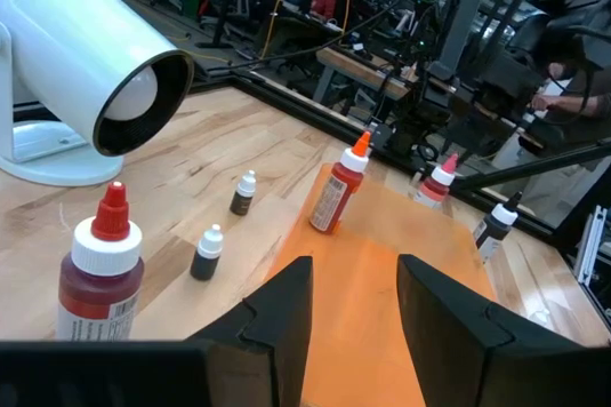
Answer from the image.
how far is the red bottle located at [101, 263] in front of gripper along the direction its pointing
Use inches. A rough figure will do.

2in more.

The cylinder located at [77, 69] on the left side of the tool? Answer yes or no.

Yes.

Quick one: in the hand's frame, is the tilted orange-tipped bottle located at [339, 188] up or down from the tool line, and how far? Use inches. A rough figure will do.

Shift 2in down.

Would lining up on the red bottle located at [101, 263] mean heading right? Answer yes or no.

No.

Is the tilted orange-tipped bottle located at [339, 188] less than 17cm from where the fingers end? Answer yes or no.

No.

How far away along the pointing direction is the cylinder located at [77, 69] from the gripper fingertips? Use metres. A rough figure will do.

Around 0.18m to go.

